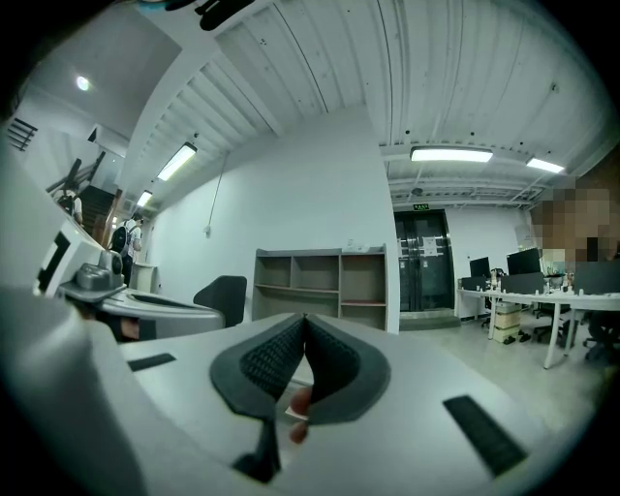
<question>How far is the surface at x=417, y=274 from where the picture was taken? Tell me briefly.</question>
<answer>It's 2.83 metres away.</answer>
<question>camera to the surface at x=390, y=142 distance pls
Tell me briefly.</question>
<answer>Its depth is about 1.62 metres.</answer>
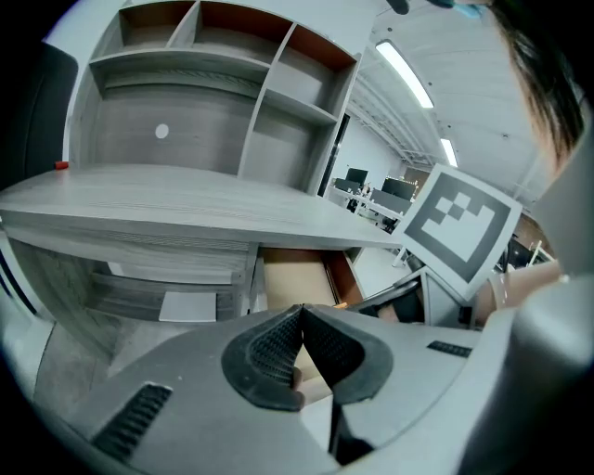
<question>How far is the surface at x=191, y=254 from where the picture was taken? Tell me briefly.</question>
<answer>It's 0.14 metres away.</answer>
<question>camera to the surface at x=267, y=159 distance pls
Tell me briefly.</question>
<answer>Its depth is about 0.48 metres.</answer>
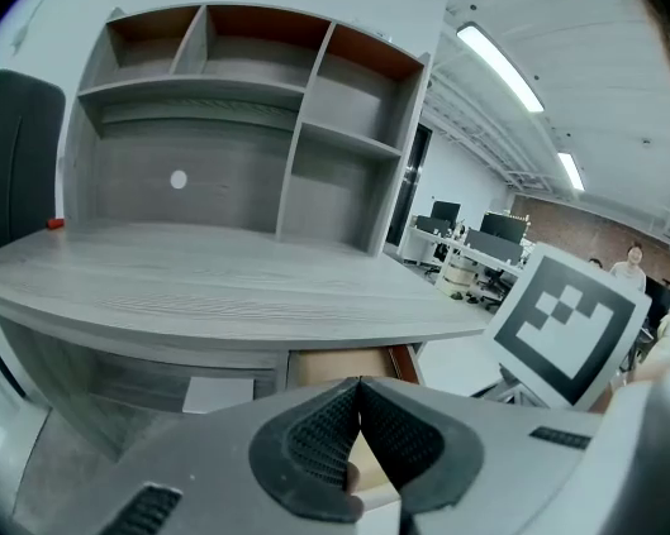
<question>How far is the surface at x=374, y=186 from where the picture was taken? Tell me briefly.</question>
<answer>It's 0.55 metres away.</answer>
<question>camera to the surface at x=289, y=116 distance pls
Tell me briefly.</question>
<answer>Its depth is about 0.43 metres.</answer>
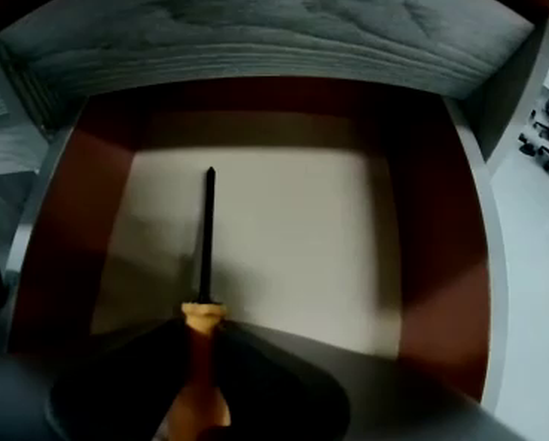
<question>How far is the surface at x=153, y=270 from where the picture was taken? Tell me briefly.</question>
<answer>It's 0.11 metres away.</answer>
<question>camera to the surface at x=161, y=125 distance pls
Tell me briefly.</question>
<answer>Its depth is about 0.14 metres.</answer>
